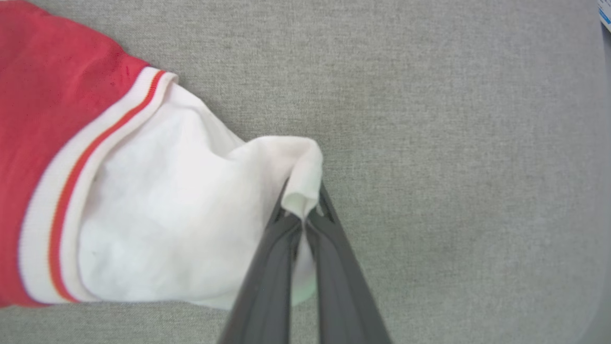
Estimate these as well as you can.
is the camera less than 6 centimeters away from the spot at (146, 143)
No
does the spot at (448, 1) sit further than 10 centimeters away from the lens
Yes
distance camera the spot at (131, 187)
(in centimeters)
~10.3 centimeters
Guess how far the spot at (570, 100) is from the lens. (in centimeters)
~17.0 centimeters
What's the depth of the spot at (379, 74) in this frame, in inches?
~5.7 inches
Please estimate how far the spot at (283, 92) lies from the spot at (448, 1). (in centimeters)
~11.7 centimeters
